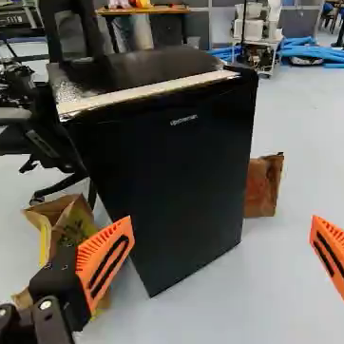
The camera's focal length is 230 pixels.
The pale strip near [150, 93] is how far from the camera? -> The depth is 50.0 cm.
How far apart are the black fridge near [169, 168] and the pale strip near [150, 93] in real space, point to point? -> Around 18.8 cm.
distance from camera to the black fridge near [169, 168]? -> I'd estimate 59.4 cm.
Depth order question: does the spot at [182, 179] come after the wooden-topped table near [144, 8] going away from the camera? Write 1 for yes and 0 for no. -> 0
